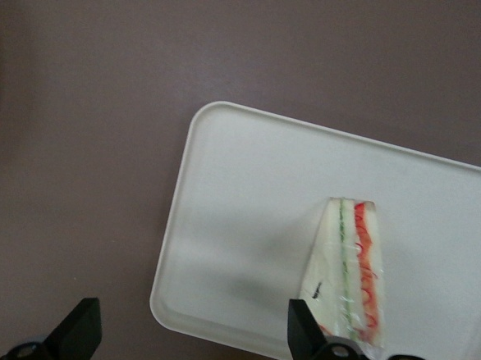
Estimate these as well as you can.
Query: depth of the cream tray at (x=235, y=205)
Result: Looks like 35.4 cm.
Query: Within 2 cm, is the end effector aimed at the cream tray? Answer yes or no.
Result: no
Query: How much approach distance remains between the fingertips and the sandwich?
Result: Roughly 13.6 cm.
